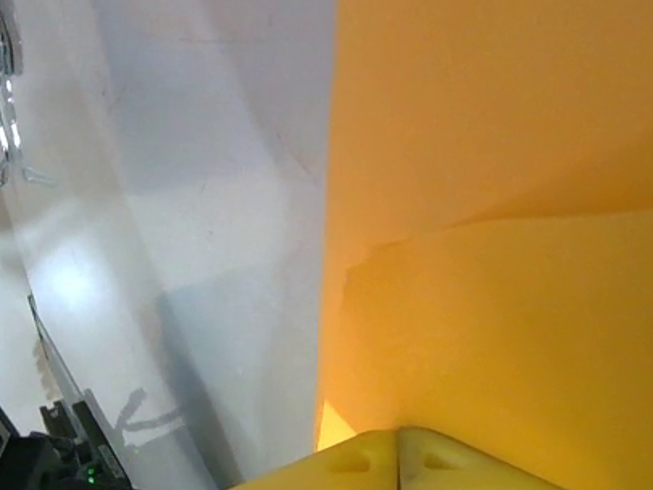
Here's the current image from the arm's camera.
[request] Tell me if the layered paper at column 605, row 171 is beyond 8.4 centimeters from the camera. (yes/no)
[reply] no
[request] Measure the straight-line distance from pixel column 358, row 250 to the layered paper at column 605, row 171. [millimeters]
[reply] approx. 45 millimeters
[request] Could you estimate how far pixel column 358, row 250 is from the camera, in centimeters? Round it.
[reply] approx. 9 centimeters
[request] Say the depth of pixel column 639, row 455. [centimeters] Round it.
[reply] approx. 6 centimeters
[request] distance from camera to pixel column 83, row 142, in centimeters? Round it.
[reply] approx. 25 centimeters
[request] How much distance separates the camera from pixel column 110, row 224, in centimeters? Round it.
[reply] approx. 25 centimeters
